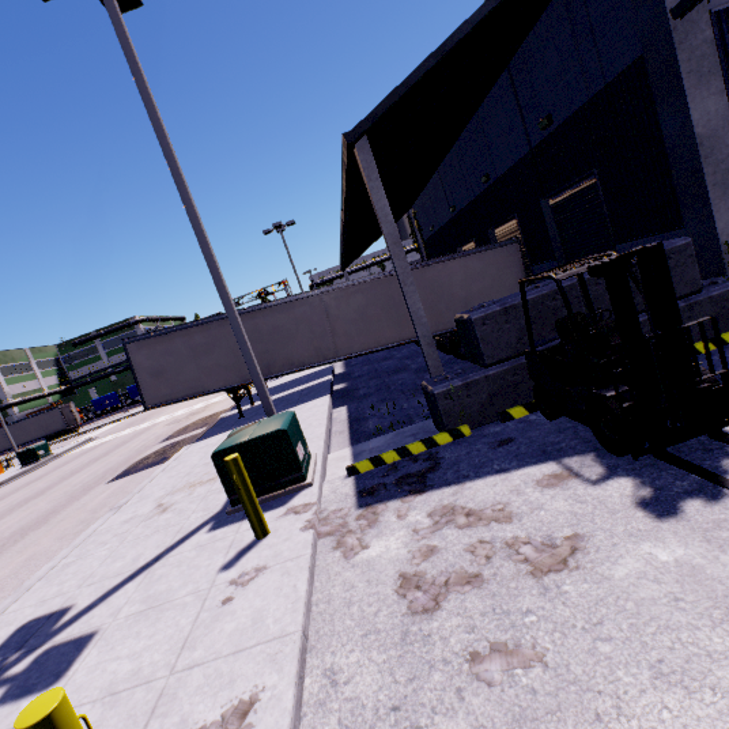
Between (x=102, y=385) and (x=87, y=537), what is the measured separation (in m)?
74.9

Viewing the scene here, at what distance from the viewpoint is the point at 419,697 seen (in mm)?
2941

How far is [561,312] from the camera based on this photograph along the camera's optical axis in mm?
7546

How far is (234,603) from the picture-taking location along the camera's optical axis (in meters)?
4.50

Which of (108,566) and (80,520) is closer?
(108,566)

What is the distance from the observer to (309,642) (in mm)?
3787

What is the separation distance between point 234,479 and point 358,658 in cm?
283

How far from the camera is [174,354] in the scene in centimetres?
1622

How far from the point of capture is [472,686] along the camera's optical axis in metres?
2.90

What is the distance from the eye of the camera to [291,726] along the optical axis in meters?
2.88

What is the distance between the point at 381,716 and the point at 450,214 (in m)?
23.2

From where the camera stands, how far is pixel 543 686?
2.75 m

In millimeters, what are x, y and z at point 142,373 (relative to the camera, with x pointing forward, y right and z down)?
(16213, -8459, 339)

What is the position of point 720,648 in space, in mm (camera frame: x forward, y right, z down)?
(2644, 2119, 1694)

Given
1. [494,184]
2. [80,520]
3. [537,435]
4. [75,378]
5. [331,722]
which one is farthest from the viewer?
[75,378]

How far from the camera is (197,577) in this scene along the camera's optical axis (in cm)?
532

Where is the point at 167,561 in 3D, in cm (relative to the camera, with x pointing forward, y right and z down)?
(609, -283, 283)

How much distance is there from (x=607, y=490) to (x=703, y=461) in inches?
38.2

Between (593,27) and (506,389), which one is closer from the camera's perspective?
(506,389)

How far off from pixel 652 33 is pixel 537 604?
33.1ft

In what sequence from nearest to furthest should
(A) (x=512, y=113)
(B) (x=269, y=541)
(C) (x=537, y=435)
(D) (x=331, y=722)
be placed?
(D) (x=331, y=722), (B) (x=269, y=541), (C) (x=537, y=435), (A) (x=512, y=113)

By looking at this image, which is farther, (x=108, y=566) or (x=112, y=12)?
(x=112, y=12)

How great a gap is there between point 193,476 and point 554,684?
930cm
